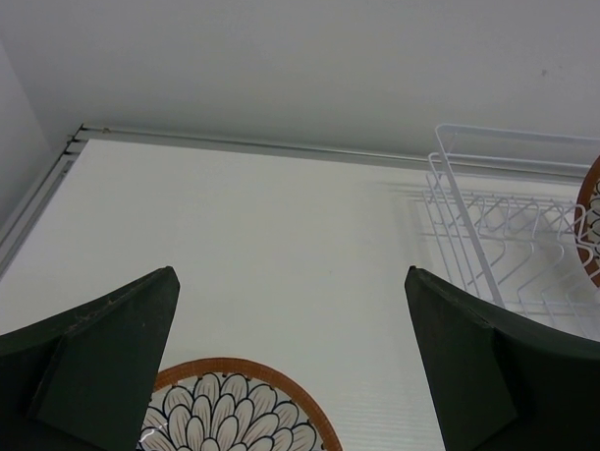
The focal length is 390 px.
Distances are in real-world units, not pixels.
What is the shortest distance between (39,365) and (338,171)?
0.51 meters

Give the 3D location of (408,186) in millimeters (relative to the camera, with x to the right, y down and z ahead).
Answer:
(157, -57, 557)

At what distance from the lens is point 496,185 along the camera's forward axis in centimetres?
58.5

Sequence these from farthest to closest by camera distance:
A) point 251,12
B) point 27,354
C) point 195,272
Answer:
point 251,12, point 195,272, point 27,354

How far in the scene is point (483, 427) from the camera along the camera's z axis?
3.29 inches

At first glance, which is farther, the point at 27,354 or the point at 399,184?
the point at 399,184

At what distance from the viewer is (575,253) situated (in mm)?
505

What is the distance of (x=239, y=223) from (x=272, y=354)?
0.17 metres

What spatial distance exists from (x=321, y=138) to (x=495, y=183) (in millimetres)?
281

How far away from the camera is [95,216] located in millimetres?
461

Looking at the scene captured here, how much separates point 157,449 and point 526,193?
583 mm

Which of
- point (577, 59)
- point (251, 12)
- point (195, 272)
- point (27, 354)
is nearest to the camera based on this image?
point (27, 354)

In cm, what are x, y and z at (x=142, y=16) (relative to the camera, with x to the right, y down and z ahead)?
(-20.3, -27.0, 49.9)

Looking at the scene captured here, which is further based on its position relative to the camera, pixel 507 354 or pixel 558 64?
pixel 558 64

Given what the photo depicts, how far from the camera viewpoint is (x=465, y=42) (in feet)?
1.70

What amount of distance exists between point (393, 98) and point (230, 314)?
39.8cm

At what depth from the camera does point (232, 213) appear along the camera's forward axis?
48.6 centimetres

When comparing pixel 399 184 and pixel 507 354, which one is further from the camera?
pixel 399 184

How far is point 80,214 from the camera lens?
1.509 feet

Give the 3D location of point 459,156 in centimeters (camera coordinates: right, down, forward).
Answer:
(23.7, -10.2, 56.8)

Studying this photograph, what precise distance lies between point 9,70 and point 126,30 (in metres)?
0.18

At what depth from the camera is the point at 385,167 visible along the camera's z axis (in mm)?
593

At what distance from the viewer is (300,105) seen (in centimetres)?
58.8
